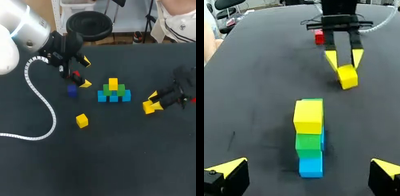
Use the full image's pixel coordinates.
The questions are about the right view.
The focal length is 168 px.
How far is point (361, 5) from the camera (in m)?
0.623
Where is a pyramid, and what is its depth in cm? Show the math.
Position in the image: (309, 137)
Endpoints: (295, 138), (323, 138)
Span in pixels = 323 - 295 = 28 px
Actual span ≈ 3.5 cm
Distance from the camera = focal length * actual span / span in pixels = 168 * 3.5 / 28 = 21.0 cm
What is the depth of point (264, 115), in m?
0.303
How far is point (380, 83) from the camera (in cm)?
32.9
